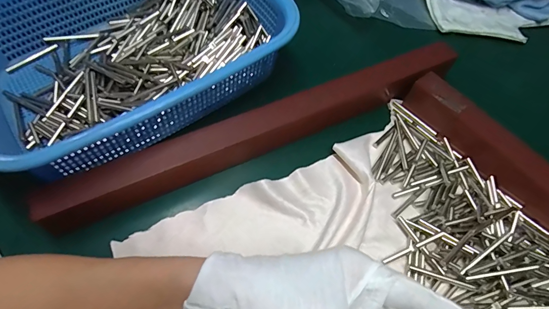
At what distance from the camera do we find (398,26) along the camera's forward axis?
413 millimetres

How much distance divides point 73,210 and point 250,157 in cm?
14.6

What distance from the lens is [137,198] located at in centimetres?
27.7

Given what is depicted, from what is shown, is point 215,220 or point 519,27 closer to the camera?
point 215,220

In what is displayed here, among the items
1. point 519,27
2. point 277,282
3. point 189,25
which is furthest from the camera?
point 519,27

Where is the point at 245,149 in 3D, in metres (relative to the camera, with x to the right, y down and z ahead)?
(-0.025, -0.005, 0.294)

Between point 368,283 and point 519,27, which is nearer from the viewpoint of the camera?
point 368,283

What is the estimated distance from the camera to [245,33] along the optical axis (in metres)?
0.348

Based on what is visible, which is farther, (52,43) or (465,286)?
(52,43)

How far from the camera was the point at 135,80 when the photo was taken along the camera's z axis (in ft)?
1.062

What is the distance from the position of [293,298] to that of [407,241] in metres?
0.157

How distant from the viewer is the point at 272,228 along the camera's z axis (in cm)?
28.6

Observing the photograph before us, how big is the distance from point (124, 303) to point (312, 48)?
33.4cm

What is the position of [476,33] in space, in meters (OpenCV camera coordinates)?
(0.239, -0.143, 0.401)

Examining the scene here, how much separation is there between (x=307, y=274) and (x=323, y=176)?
14.1 cm

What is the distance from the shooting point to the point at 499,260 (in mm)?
261

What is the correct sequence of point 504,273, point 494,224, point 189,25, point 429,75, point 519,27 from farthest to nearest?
point 519,27 > point 189,25 > point 429,75 > point 494,224 > point 504,273

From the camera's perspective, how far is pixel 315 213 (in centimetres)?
29.2

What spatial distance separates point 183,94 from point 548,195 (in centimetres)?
31.3

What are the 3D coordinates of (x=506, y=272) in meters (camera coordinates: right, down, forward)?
(0.176, 0.089, 0.256)

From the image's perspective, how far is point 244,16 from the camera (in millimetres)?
354

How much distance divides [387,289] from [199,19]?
1.027 feet

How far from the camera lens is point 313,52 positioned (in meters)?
0.410
